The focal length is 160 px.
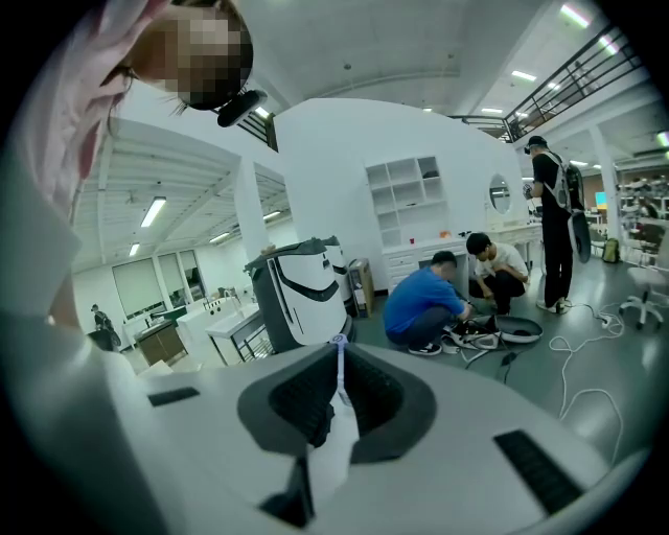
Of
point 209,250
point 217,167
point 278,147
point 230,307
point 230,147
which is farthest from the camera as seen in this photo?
point 209,250

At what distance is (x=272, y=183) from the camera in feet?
9.913

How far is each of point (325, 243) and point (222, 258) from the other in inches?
234.16

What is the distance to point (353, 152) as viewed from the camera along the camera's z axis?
6.729 ft

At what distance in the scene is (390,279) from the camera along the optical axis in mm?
1798

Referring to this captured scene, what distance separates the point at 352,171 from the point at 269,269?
186.1cm

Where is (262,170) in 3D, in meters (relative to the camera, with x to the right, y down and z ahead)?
(-1.140, -1.443, 2.030)

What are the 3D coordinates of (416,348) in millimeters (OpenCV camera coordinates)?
(617, 650, 1094)

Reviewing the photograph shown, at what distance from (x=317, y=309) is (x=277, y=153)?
2735 mm

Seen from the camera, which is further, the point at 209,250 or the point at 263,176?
the point at 209,250

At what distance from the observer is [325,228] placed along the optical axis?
242.0cm

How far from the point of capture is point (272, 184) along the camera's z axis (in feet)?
10.078

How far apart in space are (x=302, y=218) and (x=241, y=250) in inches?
183.85

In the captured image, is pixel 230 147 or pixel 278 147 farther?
pixel 278 147

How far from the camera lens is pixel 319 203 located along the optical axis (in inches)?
93.04

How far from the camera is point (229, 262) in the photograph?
5812mm

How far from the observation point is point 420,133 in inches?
68.37

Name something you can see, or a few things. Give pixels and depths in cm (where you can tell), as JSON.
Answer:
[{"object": "floor", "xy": [435, 378]}, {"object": "white machine", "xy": [302, 287], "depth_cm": 117.4}]
